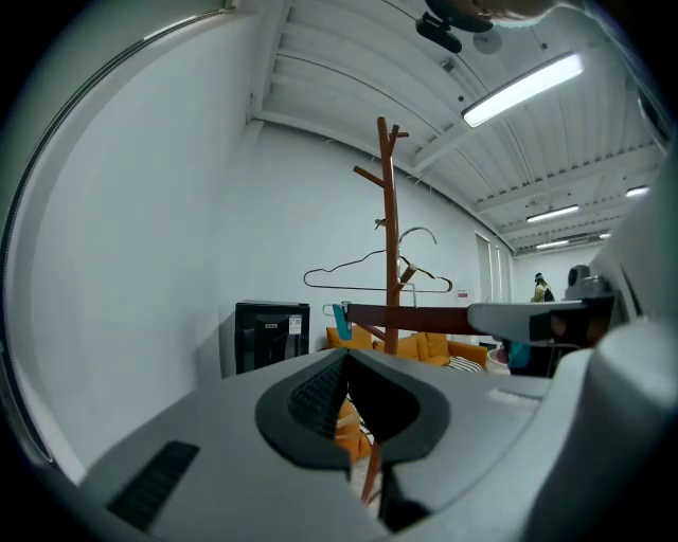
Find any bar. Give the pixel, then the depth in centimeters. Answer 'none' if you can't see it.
408,317, 17.4 centimetres
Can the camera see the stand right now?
Yes.
